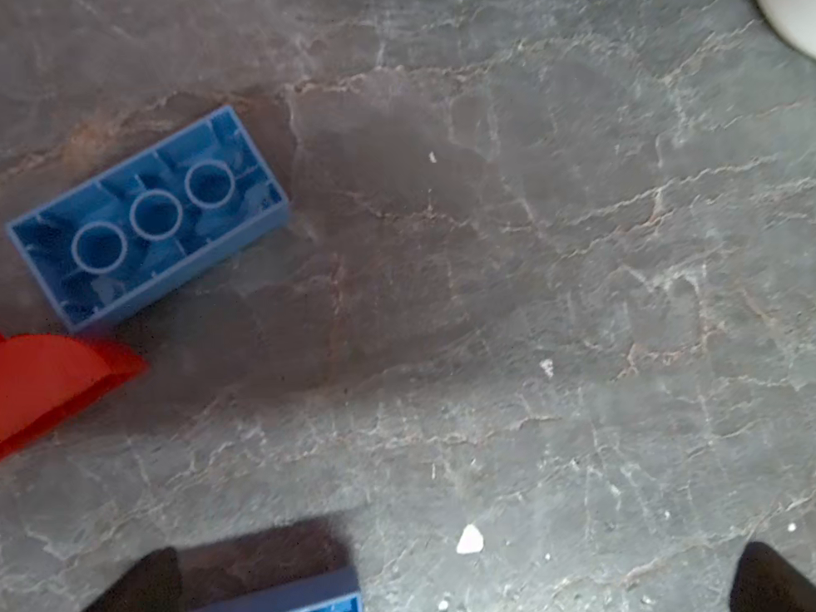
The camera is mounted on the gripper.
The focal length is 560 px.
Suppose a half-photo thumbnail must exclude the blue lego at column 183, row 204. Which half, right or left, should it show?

right

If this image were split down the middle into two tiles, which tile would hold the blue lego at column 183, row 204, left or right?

left

